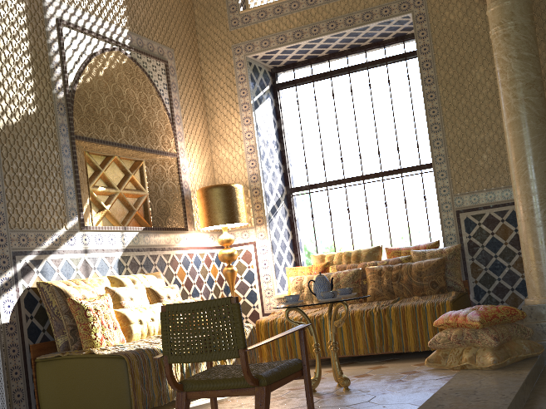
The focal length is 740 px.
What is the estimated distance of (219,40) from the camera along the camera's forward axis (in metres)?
12.5

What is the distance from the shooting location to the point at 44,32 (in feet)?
30.0

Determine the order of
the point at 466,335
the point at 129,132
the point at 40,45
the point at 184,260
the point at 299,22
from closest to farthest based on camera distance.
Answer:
1. the point at 466,335
2. the point at 40,45
3. the point at 129,132
4. the point at 184,260
5. the point at 299,22

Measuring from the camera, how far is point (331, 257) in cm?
1122

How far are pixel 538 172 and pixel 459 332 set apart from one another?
2504mm

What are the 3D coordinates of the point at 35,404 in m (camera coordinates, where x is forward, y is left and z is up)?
(7.98, 2.57, -2.17)

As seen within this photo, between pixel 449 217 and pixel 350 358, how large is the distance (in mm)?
2525

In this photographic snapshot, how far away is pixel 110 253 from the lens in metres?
9.57

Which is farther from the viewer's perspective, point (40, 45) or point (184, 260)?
point (184, 260)

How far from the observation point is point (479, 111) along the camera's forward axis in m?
10.6

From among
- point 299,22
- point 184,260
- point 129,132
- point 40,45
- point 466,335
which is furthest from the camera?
point 299,22

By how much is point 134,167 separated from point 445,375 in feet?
17.9

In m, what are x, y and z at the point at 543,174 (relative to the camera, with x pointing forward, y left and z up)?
(9.34, -3.47, 0.39)

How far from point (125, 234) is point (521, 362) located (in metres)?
5.29

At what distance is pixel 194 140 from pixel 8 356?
5.18 m

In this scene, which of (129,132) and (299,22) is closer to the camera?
(129,132)

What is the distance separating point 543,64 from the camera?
33.6 feet

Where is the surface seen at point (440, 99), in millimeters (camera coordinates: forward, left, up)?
(10843, -2465, 1547)

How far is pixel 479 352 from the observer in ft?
26.5

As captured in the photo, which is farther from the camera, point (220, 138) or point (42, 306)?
point (220, 138)

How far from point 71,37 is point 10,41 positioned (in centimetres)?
111

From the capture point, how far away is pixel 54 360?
7.85m

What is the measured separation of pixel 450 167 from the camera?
10.7 meters
